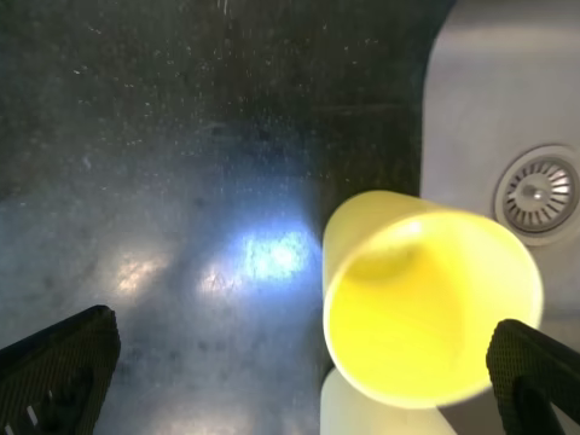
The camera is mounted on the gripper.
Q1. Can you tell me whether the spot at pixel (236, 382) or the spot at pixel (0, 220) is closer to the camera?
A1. The spot at pixel (0, 220)

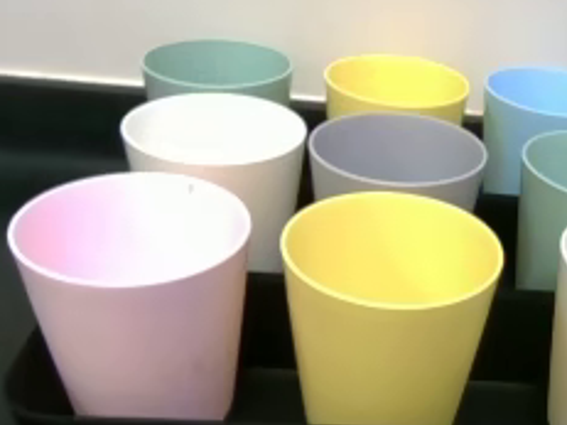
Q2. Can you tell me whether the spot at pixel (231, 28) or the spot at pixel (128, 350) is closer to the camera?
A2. The spot at pixel (128, 350)

